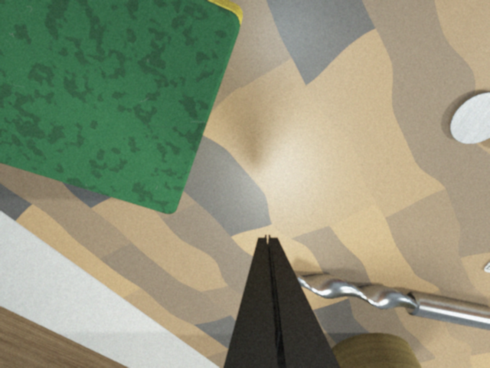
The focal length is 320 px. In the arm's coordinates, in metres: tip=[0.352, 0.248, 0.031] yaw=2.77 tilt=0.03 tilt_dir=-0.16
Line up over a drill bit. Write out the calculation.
Drill bit: pixel (398, 299)
Spot straight below the gripper: (263, 194)
Error right in the image: about 0.076 m
Error up in the image: about -0.060 m
Image right, in the arm's axes = (cos(yaw), sin(yaw)) = (cos(2.77), sin(2.77)) = (-0.932, 0.363)
Image up, in the arm's axes = (-sin(yaw), cos(yaw)) = (-0.363, -0.932)
Move = error right * image right + error up * image up = 0.076 * (-0.932, 0.363) + (-0.060) * (-0.363, -0.932) = (-0.049, 0.084) m
Target = tip + move = (0.352, 0.248) + (-0.049, 0.084) = (0.303, 0.332) m
Distance to move = sqrt((-0.049)^2 + 0.084^2) = 0.097 m
Lined up already (within 0.02 m)? 0.097 >= 0.02, so no
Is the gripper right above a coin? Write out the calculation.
Coin: pixel (472, 119)
Spot straight below the gripper: (263, 194)
Error right in the image: about 0.078 m
Error up in the image: about 0.040 m
Image right, in the arm's axes = (cos(yaw), sin(yaw)) = (cos(2.77), sin(2.77)) = (-0.932, 0.363)
Image up, in the arm's axes = (-sin(yaw), cos(yaw)) = (-0.363, -0.932)
Move = error right * image right + error up * image up = 0.078 * (-0.932, 0.363) + 0.040 * (-0.363, -0.932) = (-0.087, -0.009) m
Target = tip + move = (0.352, 0.248) + (-0.087, -0.009) = (0.265, 0.239) m
Distance to move = sqrt((-0.087)^2 + (-0.009)^2) = 0.087 m
Lined up (within 0.02 m)? 0.087 >= 0.02, so no
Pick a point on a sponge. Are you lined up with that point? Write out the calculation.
Sponge: pixel (112, 90)
Spot straight below the gripper: (263, 194)
Error right in the image: about -0.047 m
Error up in the image: about 0.057 m
Image right, in the arm's axes = (cos(yaw), sin(yaw)) = (cos(2.77), sin(2.77)) = (-0.932, 0.363)
Image up, in the arm's axes = (-sin(yaw), cos(yaw)) = (-0.363, -0.932)
Move = error right * image right + error up * image up = -0.047 * (-0.932, 0.363) + 0.057 * (-0.363, -0.932) = (0.023, -0.070) m
Target = tip + move = (0.352, 0.248) + (0.023, -0.070) = (0.375, 0.178) m
Distance to move = sqrt(0.023^2 + (-0.070)^2) = 0.074 m
Lined up (within 0.02 m)? 0.074 >= 0.02, so no
